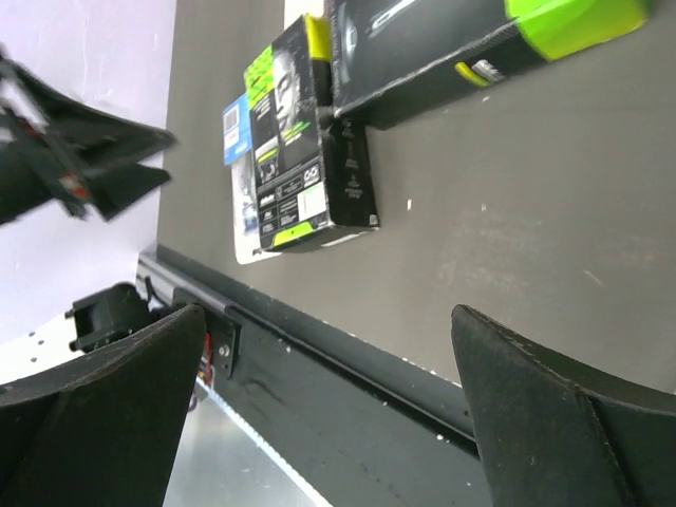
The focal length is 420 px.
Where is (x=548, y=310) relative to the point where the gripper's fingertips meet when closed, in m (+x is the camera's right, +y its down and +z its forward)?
(0.128, 0.011, 0.093)

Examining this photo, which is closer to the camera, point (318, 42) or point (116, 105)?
point (318, 42)

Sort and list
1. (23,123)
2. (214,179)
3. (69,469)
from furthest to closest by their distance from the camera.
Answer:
1. (214,179)
2. (23,123)
3. (69,469)

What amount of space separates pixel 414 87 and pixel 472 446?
0.801 feet

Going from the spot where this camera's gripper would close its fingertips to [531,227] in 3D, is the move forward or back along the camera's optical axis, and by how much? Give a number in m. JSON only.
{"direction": "forward", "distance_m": 0.101}

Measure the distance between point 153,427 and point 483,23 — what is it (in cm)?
23.8

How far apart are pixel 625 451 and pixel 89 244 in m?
0.839

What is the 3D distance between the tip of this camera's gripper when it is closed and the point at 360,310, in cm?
21.0

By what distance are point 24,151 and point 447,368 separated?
0.362 m

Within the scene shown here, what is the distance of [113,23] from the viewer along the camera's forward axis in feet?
2.278

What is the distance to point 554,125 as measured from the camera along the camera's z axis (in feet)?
0.790

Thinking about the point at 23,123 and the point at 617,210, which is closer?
the point at 617,210

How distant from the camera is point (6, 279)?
670mm

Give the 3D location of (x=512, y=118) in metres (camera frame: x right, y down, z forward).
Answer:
(0.110, -0.087, 0.259)

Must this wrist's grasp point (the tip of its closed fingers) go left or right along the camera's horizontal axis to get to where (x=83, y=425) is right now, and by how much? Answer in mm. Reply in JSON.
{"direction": "left", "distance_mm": 44}

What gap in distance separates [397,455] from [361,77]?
0.281 m

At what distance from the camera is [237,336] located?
0.500 meters

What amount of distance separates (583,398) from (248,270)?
0.448 metres

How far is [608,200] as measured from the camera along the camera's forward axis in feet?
0.720

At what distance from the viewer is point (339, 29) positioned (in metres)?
0.302

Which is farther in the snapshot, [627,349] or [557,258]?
[557,258]

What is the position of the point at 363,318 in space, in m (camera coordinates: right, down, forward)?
(0.022, 0.052, 0.353)

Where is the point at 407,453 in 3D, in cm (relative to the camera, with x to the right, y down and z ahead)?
(5.2, 14.9, 31.1)

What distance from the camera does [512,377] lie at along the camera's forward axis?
9.9 centimetres

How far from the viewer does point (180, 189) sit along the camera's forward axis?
2.153ft

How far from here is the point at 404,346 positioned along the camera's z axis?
0.320m

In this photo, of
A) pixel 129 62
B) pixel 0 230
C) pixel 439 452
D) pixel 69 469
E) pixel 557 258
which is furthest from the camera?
pixel 129 62
